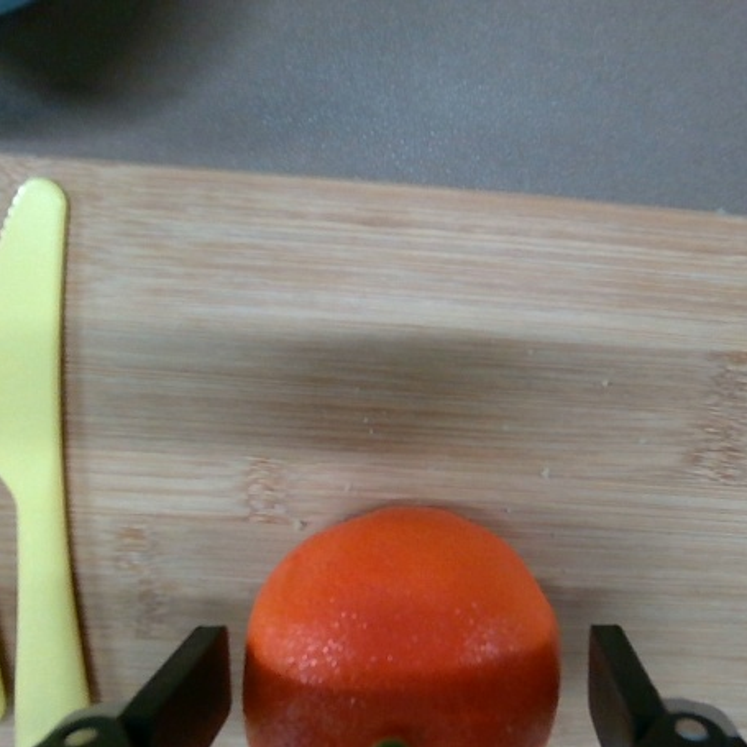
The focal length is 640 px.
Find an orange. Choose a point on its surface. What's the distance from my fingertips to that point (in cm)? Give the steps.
Where the fingertips would meet: pixel (410, 641), depth ≈ 16.4 cm
Orange: pixel (401, 657), depth ≈ 12.5 cm
Forward = object depth − fingertip depth = 12.5 − 16.4 = -3.9 cm
Right of the fingertips ≈ 0.1 cm
Down from the fingertips ≈ -1.2 cm
Straight-line distance = √(forward² + right² + down²) = √((-3.9)² + 0.1² + (-1.2)²) = 4.1 cm
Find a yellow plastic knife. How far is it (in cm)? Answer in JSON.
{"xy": [23, 411], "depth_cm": 16.1}
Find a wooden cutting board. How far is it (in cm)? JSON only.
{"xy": [578, 380], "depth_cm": 16.8}
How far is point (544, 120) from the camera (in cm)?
16.6
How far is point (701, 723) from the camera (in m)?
0.105
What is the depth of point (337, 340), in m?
0.164
